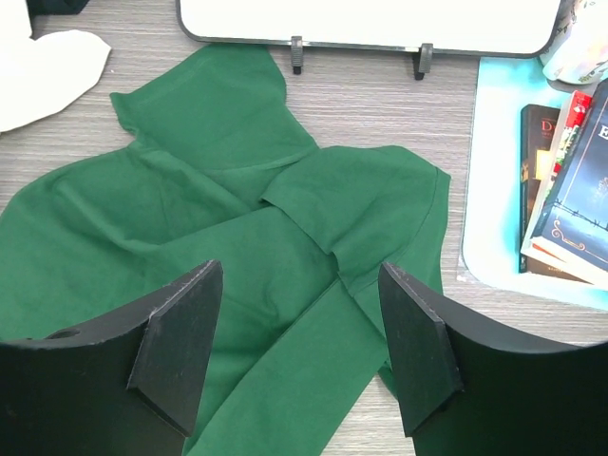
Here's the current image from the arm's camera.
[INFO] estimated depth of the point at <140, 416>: 79 mm
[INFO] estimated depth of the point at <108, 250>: 362 mm
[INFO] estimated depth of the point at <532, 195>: 391 mm
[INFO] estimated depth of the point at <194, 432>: 325 mm
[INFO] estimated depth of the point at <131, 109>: 407 mm
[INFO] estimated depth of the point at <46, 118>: 399 mm
